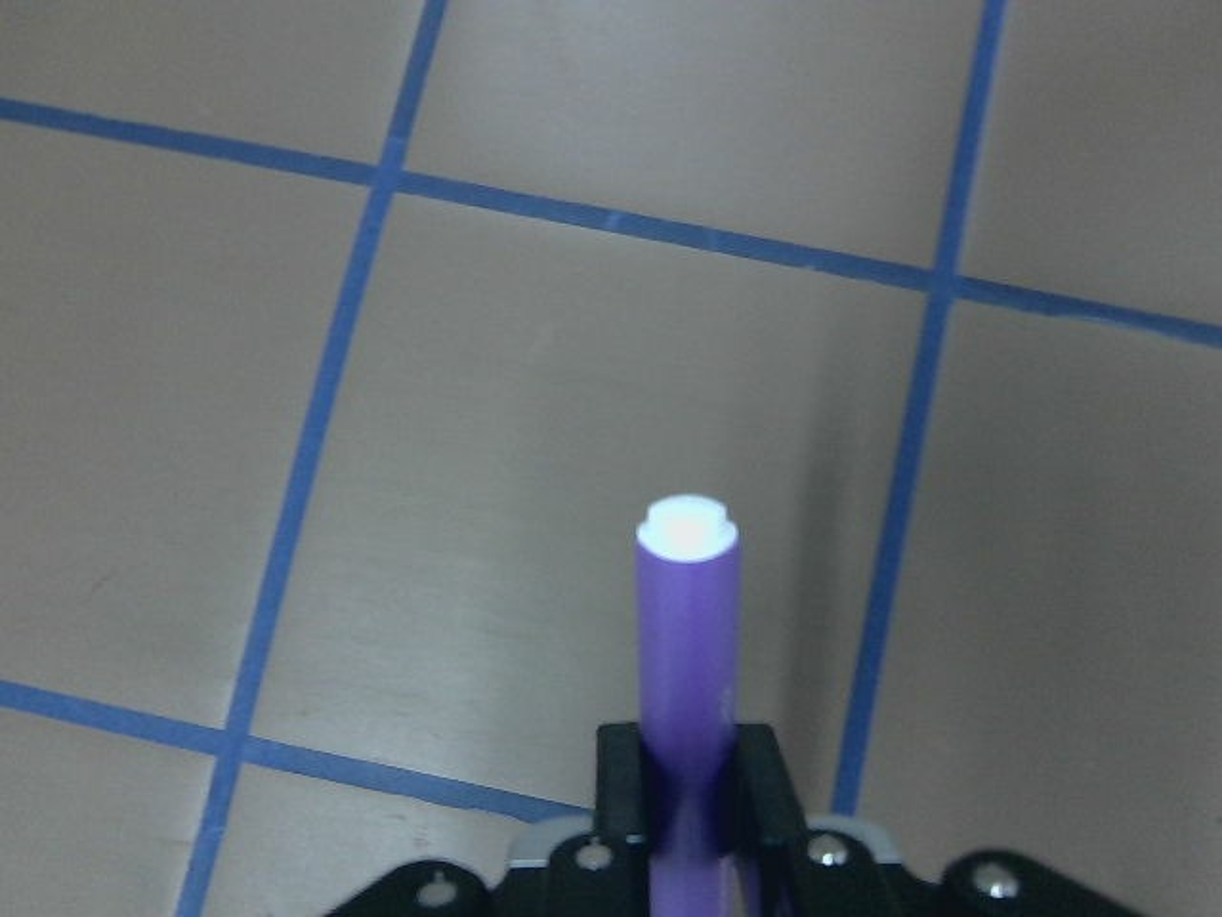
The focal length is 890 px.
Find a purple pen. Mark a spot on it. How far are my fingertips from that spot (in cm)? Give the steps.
Where the fingertips would meet: pixel (685, 779), depth: about 16.0 cm
Purple pen: pixel (684, 535), depth: about 13.4 cm
Ahead = object depth - fingertip depth = 13.4 - 16.0 = -2.6 cm
Right of the fingertips: about -0.2 cm
Down from the fingertips: about -4.6 cm
Distance = sqrt(ahead^2 + right^2 + down^2) = sqrt((-2.6)^2 + (-0.2)^2 + (-4.6)^2) = 5.3 cm
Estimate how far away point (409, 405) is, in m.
0.405
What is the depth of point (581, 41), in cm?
44.2
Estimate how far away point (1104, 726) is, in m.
0.380
